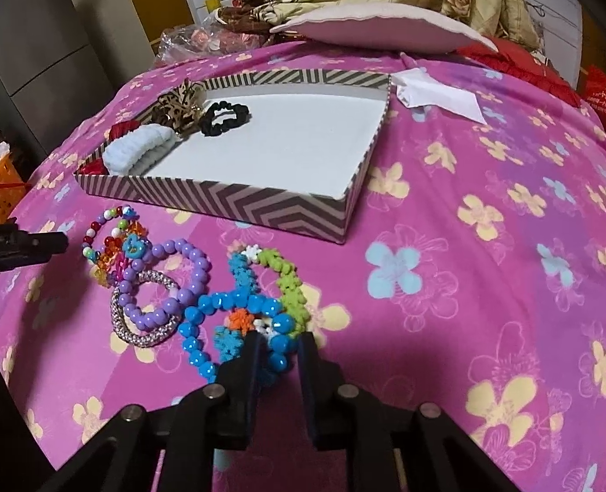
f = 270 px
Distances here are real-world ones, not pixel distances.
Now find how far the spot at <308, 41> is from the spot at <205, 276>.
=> It comes to 68.3 centimetres.
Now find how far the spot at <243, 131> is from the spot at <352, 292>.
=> It comes to 21.4 centimetres.
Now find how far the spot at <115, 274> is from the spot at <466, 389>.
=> It comes to 23.4 centimetres.
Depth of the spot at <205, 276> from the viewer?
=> Somewhere near 15.6 centimetres.
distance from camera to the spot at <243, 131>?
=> About 26.8 centimetres.
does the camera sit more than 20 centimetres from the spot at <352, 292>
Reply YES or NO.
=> NO
